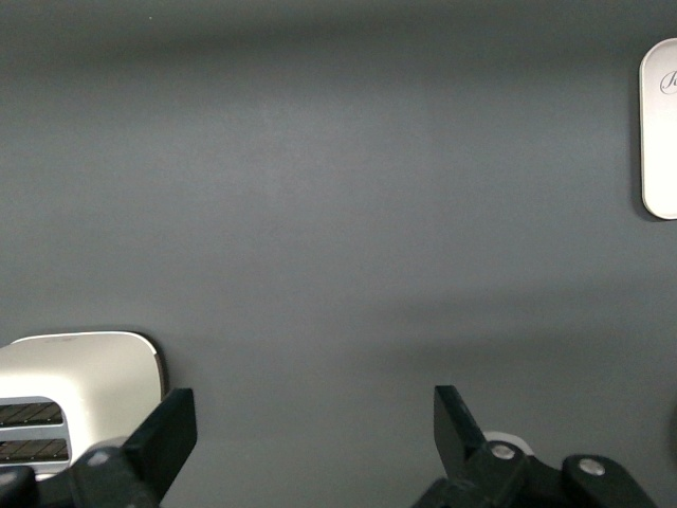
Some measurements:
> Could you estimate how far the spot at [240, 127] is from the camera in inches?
21.3 inches
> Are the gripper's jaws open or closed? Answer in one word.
Open
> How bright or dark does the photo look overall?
Fairly dim, with soft shadows
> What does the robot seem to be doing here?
It seems to be moving its open gripper over a grey surface with a toaster on it.
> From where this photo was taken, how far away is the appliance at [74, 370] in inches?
17.3 inches
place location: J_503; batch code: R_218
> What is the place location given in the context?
J_503
